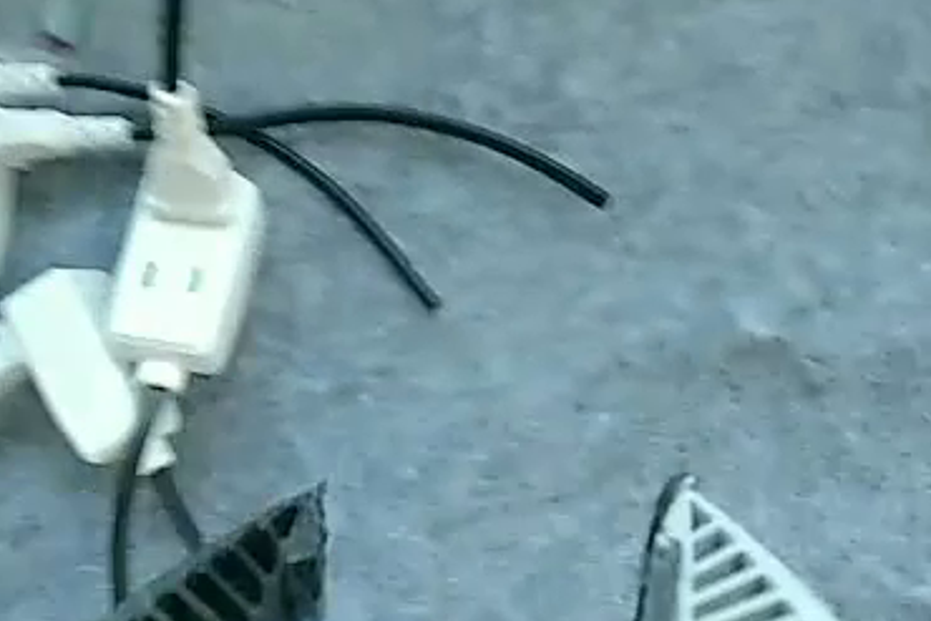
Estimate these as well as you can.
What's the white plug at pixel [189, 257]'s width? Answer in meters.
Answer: 0.032
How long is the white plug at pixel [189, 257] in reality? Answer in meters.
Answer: 0.056
